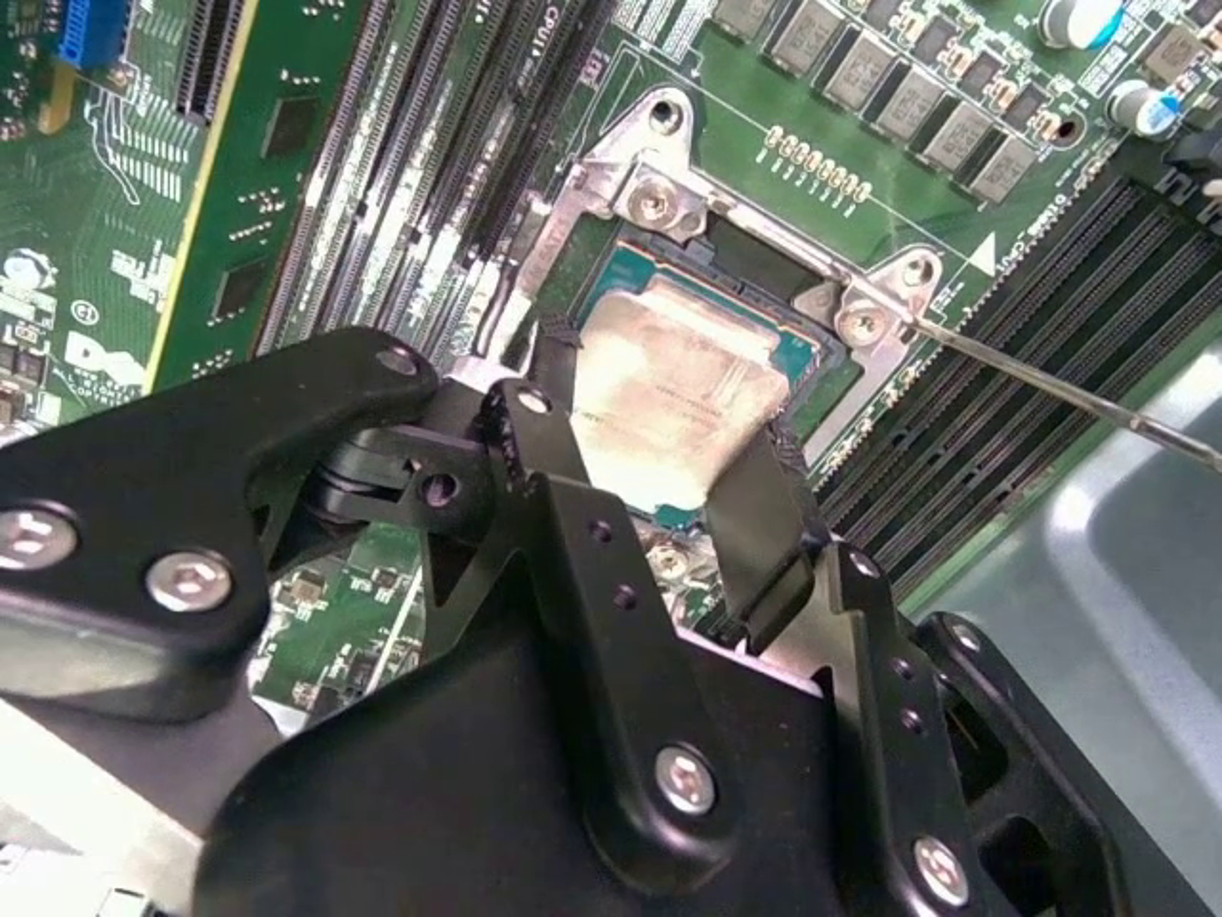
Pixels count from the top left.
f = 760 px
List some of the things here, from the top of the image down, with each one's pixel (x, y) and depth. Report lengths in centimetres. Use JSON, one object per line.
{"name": "green RAM module", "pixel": [273, 117], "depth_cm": 10.8}
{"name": "green motherboard", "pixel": [189, 190], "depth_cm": 13.6}

